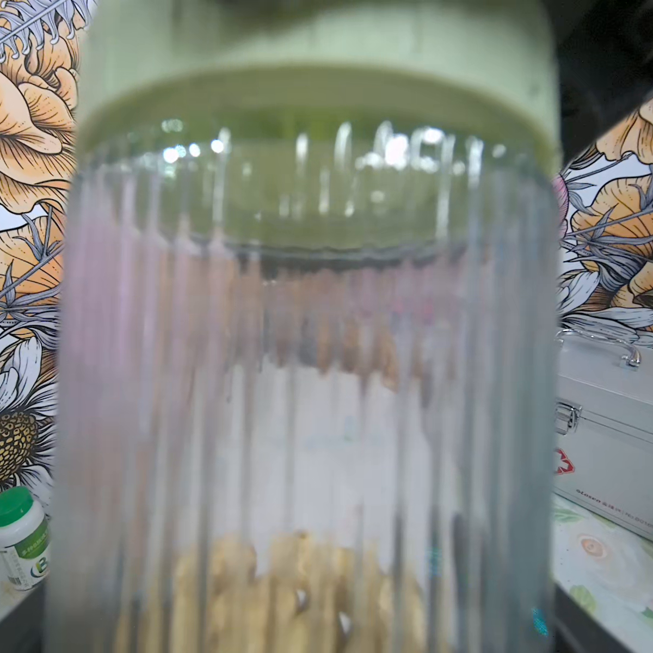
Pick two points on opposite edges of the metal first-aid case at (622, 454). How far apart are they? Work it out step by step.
True span ≈ 20.9 cm
Opposite edges: (607, 517), (649, 349)
Span in the image = sqrt((649 - 607)^2 + (517 - 349)^2) = 173 px
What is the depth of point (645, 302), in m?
0.53
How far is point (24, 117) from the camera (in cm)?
43.8
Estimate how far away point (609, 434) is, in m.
0.43
